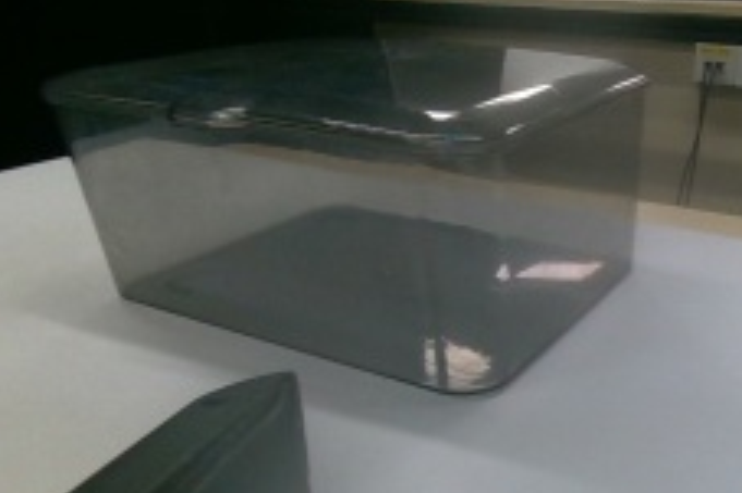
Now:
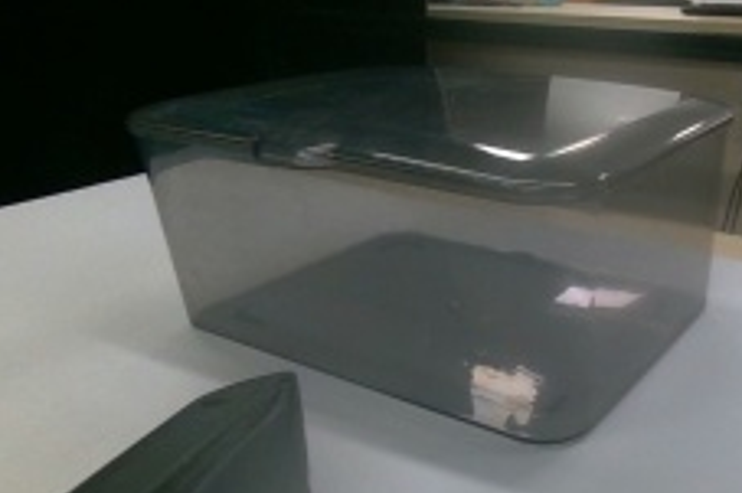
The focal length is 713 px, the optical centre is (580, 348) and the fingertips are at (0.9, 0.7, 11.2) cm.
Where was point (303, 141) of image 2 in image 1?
[216, 104]
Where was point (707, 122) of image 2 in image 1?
[626, 84]
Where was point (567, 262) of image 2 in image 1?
[480, 218]
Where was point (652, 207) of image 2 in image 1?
[567, 165]
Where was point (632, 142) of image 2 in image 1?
[546, 100]
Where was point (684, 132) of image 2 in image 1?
[602, 92]
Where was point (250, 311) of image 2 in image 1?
[179, 282]
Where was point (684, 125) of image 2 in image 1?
[603, 87]
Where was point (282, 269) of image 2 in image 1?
[207, 236]
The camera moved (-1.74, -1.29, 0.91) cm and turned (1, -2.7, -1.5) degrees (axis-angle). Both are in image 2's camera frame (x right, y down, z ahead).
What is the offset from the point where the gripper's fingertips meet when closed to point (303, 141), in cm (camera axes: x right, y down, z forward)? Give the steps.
Match in image 1: (216, 104)
Lens distortion: small
With the camera's turn undone = (216, 104) rotated by (-1, 2.7, 1.5) degrees = (265, 114)
Parallax in x = 265 - 303 = -38 px
Pixels from centre = 265 - 580 = -315 px
Depth = (focal length * move right - pixels from centre * move ahead) / parallax = (713 * (-1.74) - (-315) * 0.91) / (-38) = (-1240.62 - (-286.65)) / (-38) = -953.97 / (-38) = 25.1 cm
Right of the camera = (x - centre x) * depth / focal length = (303 - 580) * 25.1 / 713 = -9.8 cm
Down from the camera = (y - centre y) * depth / focal length = (141 - 348) * 25.1 / 713 = -7.3 cm
Offset = (right, down, depth) - fingertips = (-9.8, -7.3, 25.1) - (0.9, 0.7, 11.2) = (-10.7, -8.0, 13.9) cm
Would the fingertips close on that exact spot? no
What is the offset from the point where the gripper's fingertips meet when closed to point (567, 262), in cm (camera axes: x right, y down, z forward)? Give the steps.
Match in image 1: (480, 218)
Lens distortion: small
With the camera's turn undone = (480, 218) rotated by (-1, 2.7, 1.5) degrees = (518, 229)
Parallax in x = 518 - 567 = -49 px
Pixels from centre = 518 - 580 = -62 px
Depth = (focal length * move right - pixels from centre * move ahead) / parallax = (713 * (-1.74) - (-62) * 0.91) / (-49) = (-1240.62 - (-56.42)) / (-49) = -1184.2 / (-49) = 24.2 cm
Right of the camera = (x - centre x) * depth / focal length = (567 - 580) * 24.2 / 713 = -0.4 cm
Down from the camera = (y - centre y) * depth / focal length = (262 - 348) * 24.2 / 713 = -2.9 cm
Offset = (right, down, depth) - fingertips = (-0.4, -2.9, 24.2) - (0.9, 0.7, 11.2) = (-1.3, -3.6, 13.0) cm
Would the fingertips close on that exact spot? no
